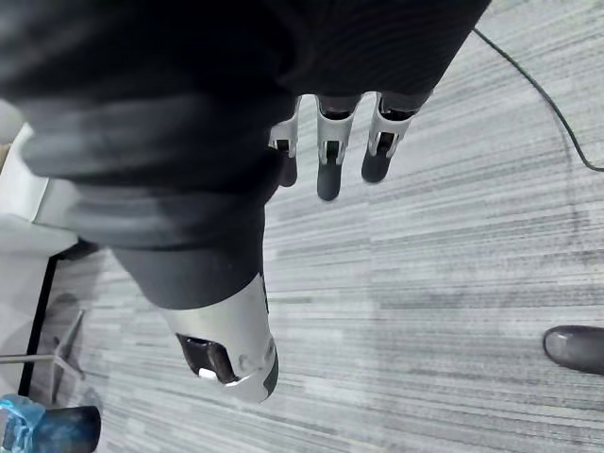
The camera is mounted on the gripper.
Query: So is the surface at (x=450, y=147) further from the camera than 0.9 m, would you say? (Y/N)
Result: N.
